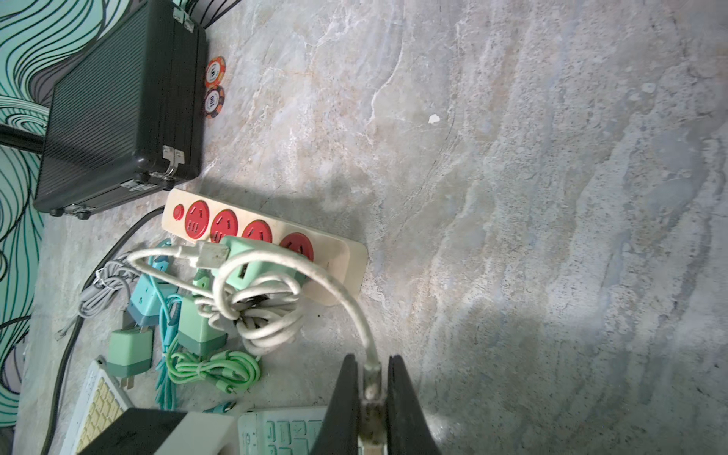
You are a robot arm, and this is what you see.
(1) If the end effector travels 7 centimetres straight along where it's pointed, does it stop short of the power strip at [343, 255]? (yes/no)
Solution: Yes
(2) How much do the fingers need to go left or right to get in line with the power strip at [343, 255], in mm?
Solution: 21 left
